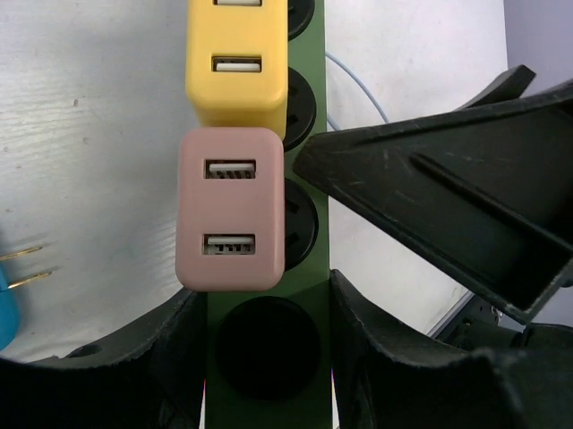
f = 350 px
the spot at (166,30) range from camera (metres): 0.199
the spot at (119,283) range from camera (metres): 0.192
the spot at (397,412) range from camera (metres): 0.056
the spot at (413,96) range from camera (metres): 0.356
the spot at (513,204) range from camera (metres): 0.103
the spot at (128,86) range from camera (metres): 0.188
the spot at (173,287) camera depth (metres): 0.211
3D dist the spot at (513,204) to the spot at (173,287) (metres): 0.182
